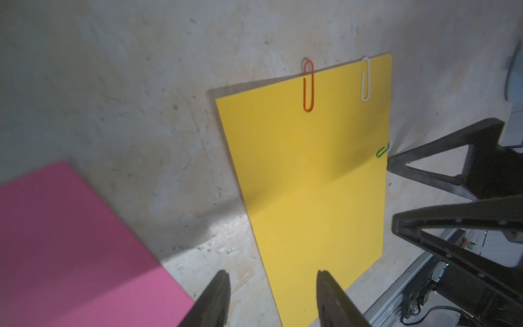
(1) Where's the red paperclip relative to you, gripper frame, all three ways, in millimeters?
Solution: right 25, up 69, forward 58
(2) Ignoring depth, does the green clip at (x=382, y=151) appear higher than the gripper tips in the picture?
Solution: yes
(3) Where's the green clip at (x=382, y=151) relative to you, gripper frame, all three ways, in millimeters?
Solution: right 105, up 29, forward 96
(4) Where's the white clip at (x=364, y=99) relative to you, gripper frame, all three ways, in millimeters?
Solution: right 73, up 72, forward 85
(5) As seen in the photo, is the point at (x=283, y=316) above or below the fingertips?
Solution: below
